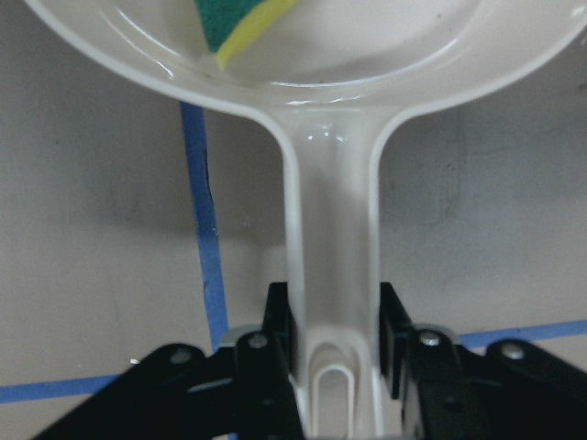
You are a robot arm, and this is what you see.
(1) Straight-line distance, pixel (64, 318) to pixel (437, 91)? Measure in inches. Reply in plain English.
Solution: Pixel (64, 318) and pixel (437, 91) are 7.9 inches apart.
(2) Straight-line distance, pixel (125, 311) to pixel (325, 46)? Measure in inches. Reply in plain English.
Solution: Pixel (125, 311) and pixel (325, 46) are 6.2 inches apart.
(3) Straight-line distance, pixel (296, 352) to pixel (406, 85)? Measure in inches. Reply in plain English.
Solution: Pixel (296, 352) and pixel (406, 85) are 4.3 inches apart.
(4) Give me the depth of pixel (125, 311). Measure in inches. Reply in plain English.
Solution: The range from the camera to pixel (125, 311) is 8.4 inches.
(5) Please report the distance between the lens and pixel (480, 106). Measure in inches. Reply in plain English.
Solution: The picture puts pixel (480, 106) at a depth of 8.5 inches.
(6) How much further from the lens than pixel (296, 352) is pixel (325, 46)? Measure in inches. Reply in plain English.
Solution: The depth of pixel (325, 46) exceeds that of pixel (296, 352) by 1.5 inches.
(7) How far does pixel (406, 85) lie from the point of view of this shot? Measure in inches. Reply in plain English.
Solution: Looking through the camera, pixel (406, 85) is about 6.6 inches away.
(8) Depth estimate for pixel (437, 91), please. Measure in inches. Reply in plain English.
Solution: Pixel (437, 91) appears at a camera distance of 6.0 inches.
